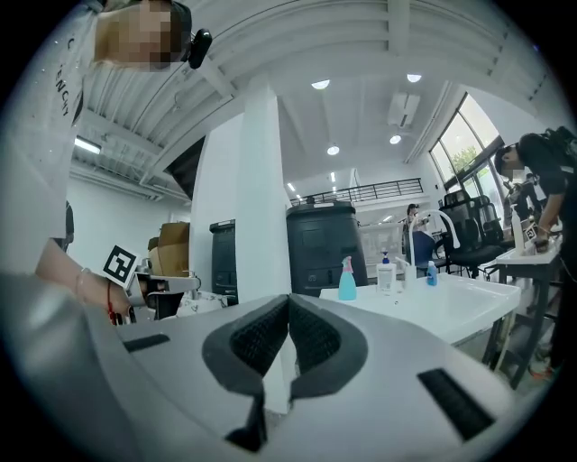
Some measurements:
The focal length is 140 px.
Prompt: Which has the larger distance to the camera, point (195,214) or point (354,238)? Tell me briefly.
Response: That would be point (195,214).

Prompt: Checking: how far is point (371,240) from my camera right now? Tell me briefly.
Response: Looks like 1.133 m.

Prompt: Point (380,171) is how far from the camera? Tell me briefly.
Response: I'd estimate 5.008 m.

